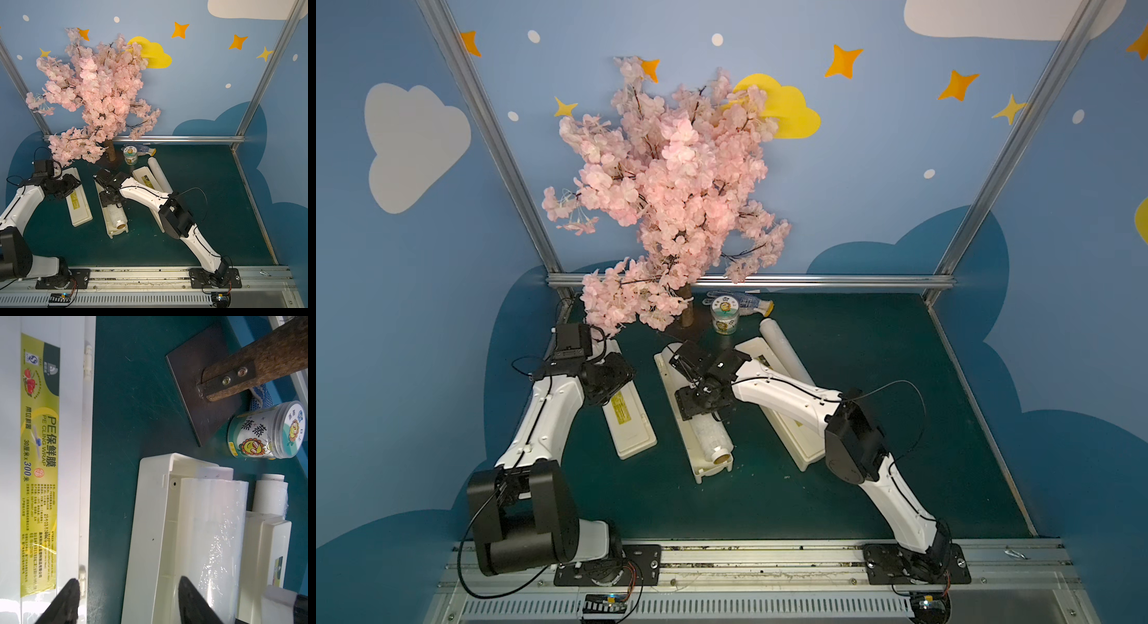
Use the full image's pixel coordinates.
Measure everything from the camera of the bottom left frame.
Q: Give me the range from the camera to the round jar at pixel (266, 430).
A: about 30.8 centimetres
Q: Under 20 centimetres from the camera, the metal foot plate at pixel (191, 382)? True or false?
A: false
Q: Which sits further from the lens, the spot at pixel (306, 460) or the spot at pixel (3, 399)?
A: the spot at pixel (306, 460)
Q: How far is the spot at pixel (151, 496) from me, looking through this camera?
A: about 20.8 centimetres
Q: What depth would a depth sensor at the camera report for the spot at pixel (54, 447)?
A: about 14.7 centimetres
Q: How far away from the viewer does the spot at pixel (136, 428) sit?
A: about 23.5 centimetres
